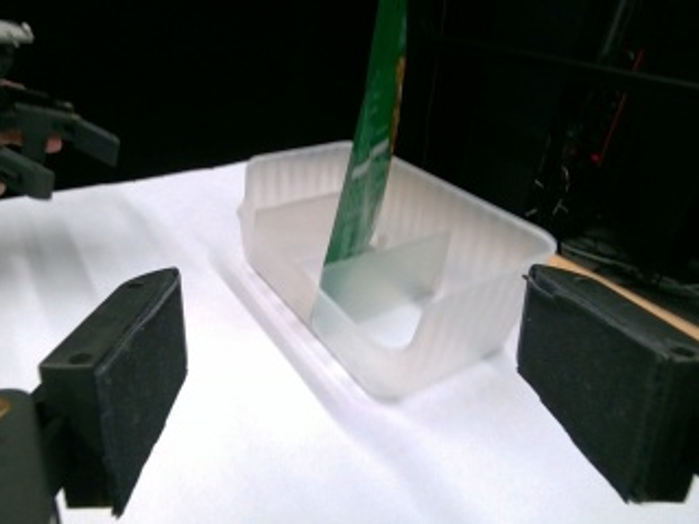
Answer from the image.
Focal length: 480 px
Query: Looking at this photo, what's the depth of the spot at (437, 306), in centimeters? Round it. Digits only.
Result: 26
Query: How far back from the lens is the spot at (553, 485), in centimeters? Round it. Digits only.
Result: 28
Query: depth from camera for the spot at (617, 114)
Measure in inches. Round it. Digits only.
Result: 77
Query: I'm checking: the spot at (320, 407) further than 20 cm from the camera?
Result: yes
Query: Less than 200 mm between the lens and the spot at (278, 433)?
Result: no
